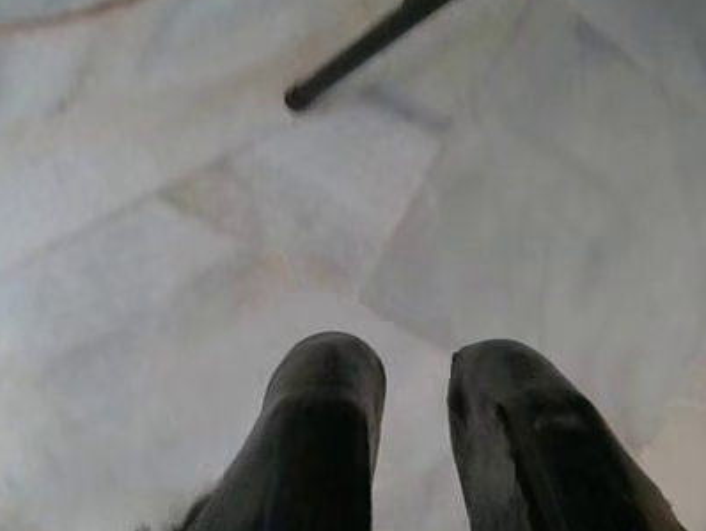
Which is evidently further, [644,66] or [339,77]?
[644,66]

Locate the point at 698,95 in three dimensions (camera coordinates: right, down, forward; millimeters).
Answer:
(358, -176, 732)

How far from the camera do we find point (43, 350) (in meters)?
0.673

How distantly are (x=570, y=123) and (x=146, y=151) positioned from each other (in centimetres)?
41.9

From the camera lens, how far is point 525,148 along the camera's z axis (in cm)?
71.4

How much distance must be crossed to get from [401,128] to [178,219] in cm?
23.4

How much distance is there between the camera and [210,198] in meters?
0.700

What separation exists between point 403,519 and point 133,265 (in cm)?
34.9

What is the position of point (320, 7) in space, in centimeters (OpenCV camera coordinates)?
(-3.2, -25.4, 72.8)

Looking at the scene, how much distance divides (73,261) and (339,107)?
0.293 m

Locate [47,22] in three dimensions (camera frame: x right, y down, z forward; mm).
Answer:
(-295, -233, 723)

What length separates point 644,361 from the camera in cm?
68.5

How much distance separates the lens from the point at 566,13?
73.7 centimetres

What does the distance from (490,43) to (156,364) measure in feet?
1.490

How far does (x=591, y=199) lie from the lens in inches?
27.90

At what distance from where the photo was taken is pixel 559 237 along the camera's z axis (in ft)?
2.303

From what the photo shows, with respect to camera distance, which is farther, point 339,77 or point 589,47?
point 589,47

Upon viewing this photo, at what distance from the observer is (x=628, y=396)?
679mm

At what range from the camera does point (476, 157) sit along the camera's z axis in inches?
28.00

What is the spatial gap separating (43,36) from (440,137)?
1.301 ft
